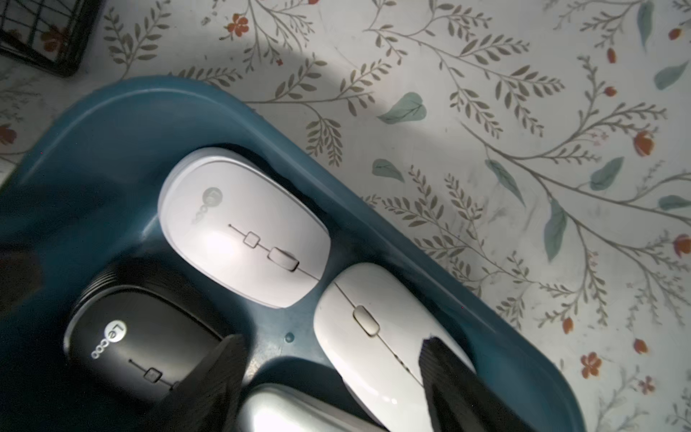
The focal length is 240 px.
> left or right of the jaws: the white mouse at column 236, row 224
left
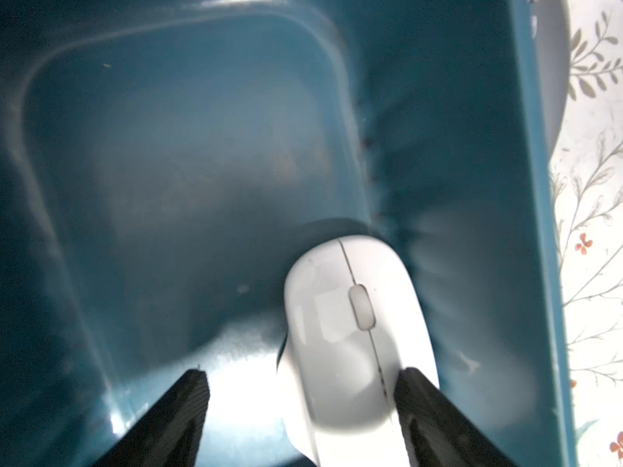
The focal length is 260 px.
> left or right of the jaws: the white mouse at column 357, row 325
right
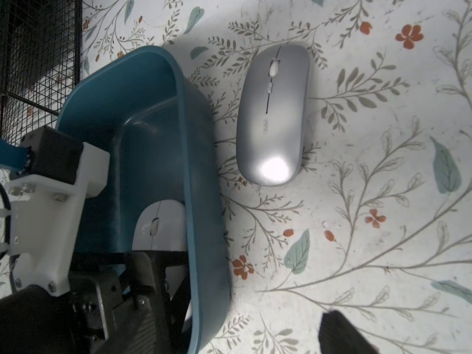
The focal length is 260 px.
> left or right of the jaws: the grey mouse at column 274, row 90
right
